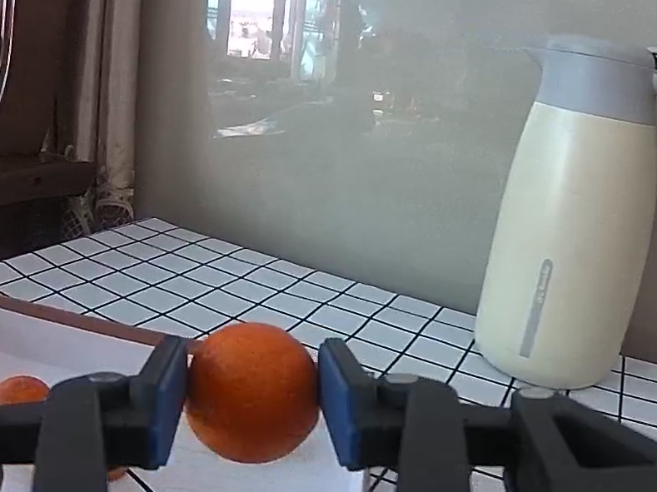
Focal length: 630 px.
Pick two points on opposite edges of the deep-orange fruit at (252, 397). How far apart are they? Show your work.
Physical span ≈ 3.1 cm
Opposite edges: (252, 323), (252, 462)
Span in pixels = 462 - 323 = 139 px
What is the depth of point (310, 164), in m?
0.696
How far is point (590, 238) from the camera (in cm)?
41.0
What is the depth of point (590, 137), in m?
0.404
